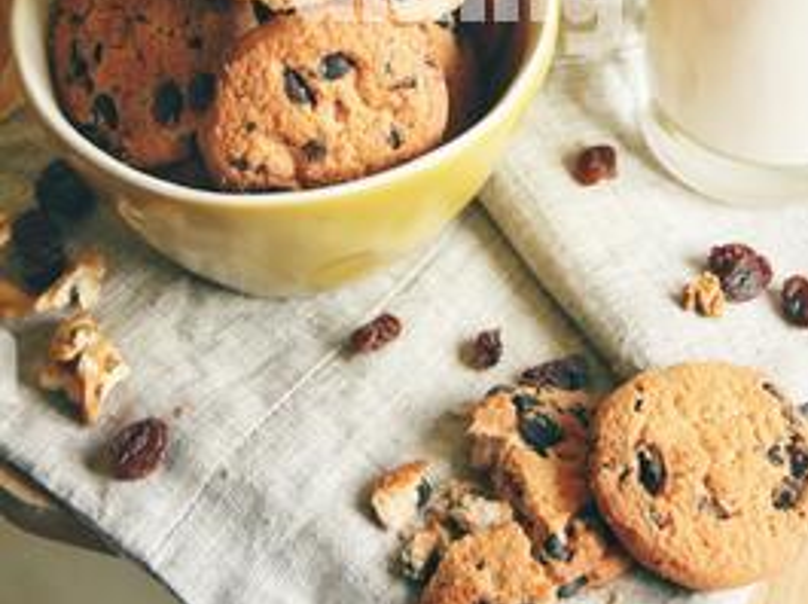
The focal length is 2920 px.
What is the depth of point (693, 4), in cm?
77.0
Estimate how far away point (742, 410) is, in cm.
72.8
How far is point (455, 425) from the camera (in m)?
0.742
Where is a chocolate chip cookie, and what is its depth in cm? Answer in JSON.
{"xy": [135, 50], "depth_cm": 74.0}
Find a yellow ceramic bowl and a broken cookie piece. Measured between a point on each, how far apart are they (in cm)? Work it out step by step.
Yellow ceramic bowl: pixel (318, 215), depth ~ 72.5 cm
Broken cookie piece: pixel (547, 480), depth ~ 71.8 cm
Gap across the image ~ 8.6 cm
Depth gap = 72.5 - 71.8 = 0.7 cm
Straight-line distance = sqrt(gap across the image**2 + depth gap**2) = sqrt(8.6**2 + 0.7**2) = 8.6 cm
